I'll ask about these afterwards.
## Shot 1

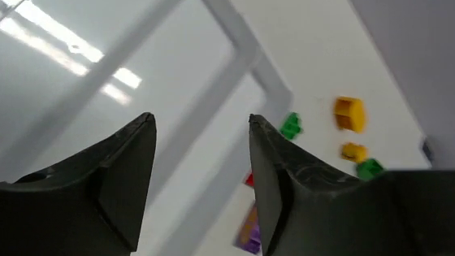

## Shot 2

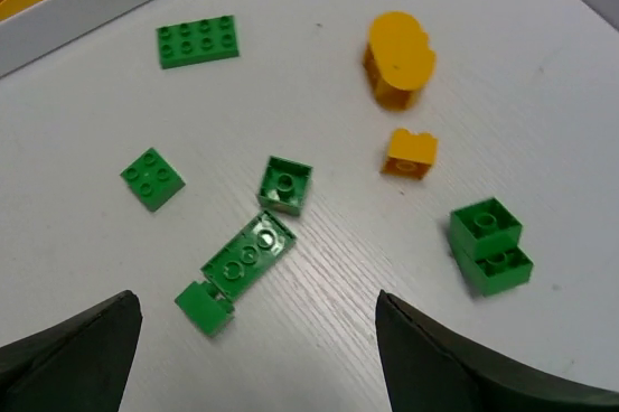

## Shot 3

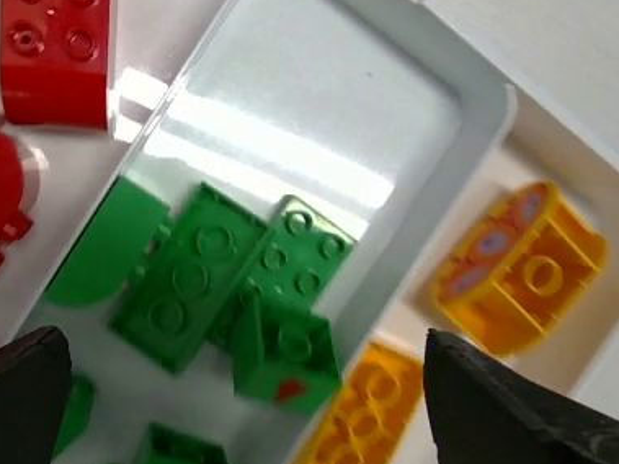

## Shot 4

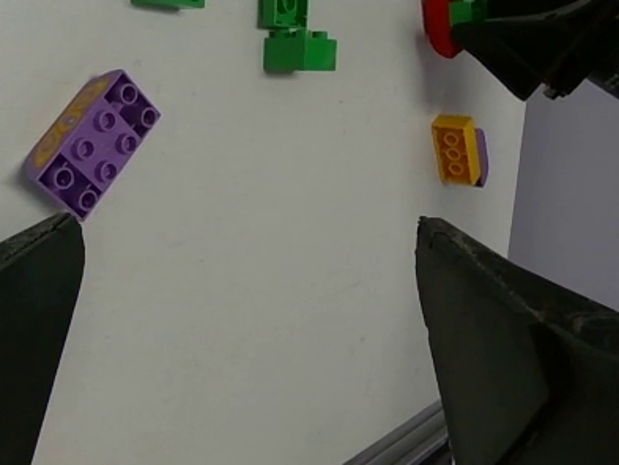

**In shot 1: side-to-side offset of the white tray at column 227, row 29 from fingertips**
right by 2.0 cm

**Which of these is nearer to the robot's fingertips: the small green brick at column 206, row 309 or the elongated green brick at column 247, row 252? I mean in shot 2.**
the small green brick

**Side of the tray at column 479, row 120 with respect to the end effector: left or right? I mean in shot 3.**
right

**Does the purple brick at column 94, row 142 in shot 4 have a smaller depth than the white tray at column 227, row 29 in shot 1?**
yes

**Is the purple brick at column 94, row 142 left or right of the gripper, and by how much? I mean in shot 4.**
left by 7.1 cm

